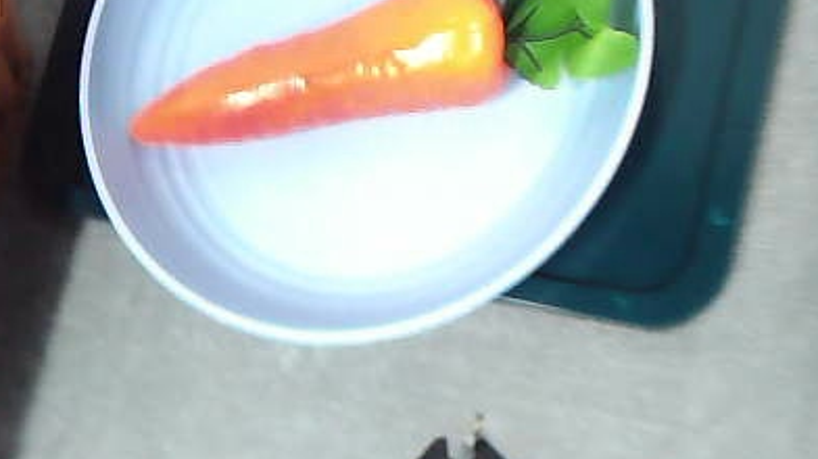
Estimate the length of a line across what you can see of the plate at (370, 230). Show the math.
Physical span ≈ 19.4 cm
Edges: (82, 62), (647, 62)
Span in pixels = 647 - 82 = 565 px
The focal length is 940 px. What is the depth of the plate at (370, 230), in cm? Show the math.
Distance from the camera = focal length * physical span / span in pixels = 940 * 19.4 / 565 = 32.3 cm
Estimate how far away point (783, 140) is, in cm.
30.4
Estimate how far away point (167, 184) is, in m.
0.338
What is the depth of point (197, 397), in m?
0.340
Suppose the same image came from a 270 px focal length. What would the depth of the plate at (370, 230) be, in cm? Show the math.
Distance from the camera = focal length * physical span / span in pixels = 270 * 19.4 / 565 = 9.3 cm
